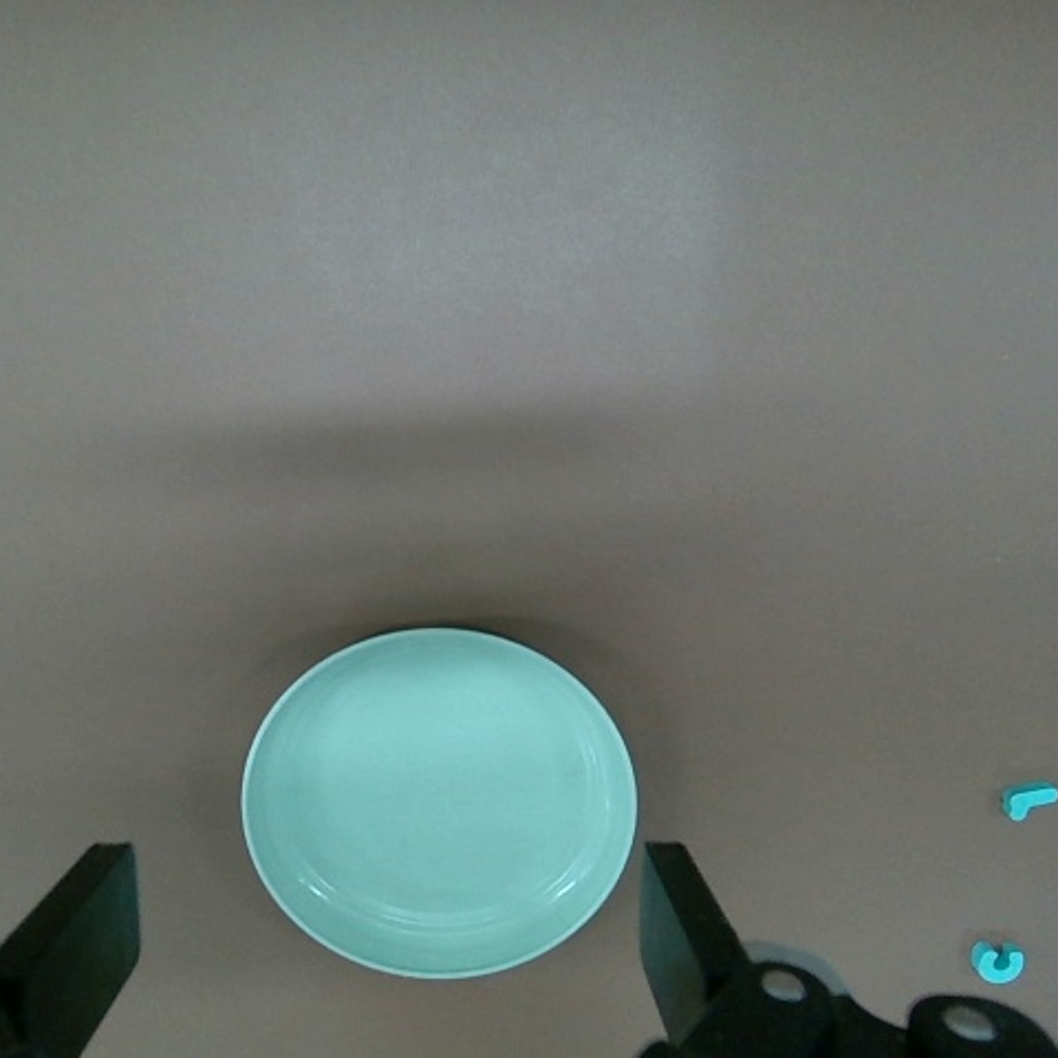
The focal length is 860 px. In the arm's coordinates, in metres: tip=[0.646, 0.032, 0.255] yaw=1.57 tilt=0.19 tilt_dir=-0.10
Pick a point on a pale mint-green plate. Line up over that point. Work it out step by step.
Pale mint-green plate: at (441, 781)
Where the gripper would land: (433, 520)
Gap right in the image ≈ 0.001 m
Gap up in the image ≈ -0.139 m
Image right, in the arm's axes = (cos(yaw), sin(yaw)) = (cos(1.57), sin(1.57)) = (0.001, 1.000)
Image up, in the arm's axes = (-sin(yaw), cos(yaw)) = (-1.000, 0.001)
Move = gap right × image right + gap up × image up = 0.001 × (0.001, 1.000) + (-0.139) × (-1.000, 0.001) = (0.139, 0.001) m
New position = tip + move = (0.646, 0.032) + (0.139, 0.001) = (0.785, 0.033) m
Distance to move = √(0.139² + 0.001²) = 0.139 m
Lined up before moving (within 0.02 m)? 0.139 ≥ 0.02, so no
